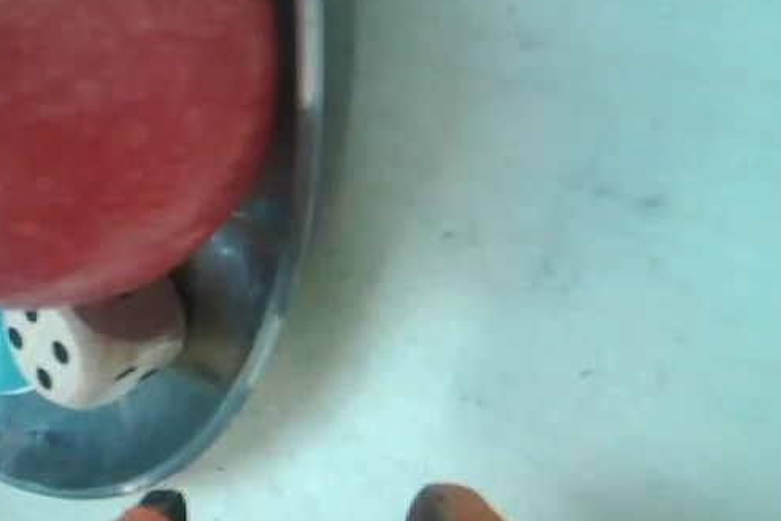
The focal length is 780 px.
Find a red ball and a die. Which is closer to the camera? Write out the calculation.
Red ball: pixel (32, 148), depth ≈ 9.9 cm
Die: pixel (84, 356), depth ≈ 16.2 cm
Depths: 9.9 < 16.2
Answer: red ball
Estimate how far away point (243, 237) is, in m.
0.16
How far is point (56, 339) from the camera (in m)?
0.16
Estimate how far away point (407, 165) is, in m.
0.13
